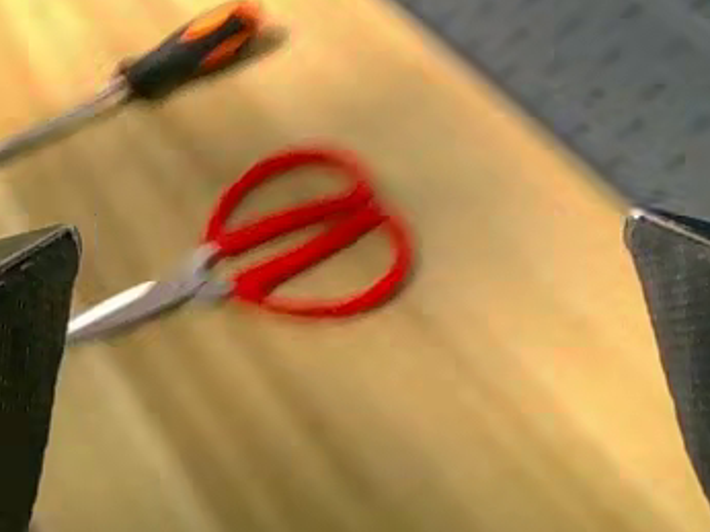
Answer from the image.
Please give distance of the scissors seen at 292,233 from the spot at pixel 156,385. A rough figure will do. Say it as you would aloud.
Nine centimetres
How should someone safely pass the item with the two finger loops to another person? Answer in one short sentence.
Hold it by the closed blades and offer the handles first.
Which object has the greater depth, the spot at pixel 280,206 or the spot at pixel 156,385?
The spot at pixel 280,206
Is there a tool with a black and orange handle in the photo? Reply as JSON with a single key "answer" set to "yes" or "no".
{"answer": "yes"}
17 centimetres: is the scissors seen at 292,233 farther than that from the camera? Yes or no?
Yes
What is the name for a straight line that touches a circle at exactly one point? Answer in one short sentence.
A line that touches a circle at exactly one point is called a tangent.
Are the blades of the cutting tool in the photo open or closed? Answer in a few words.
Closed together
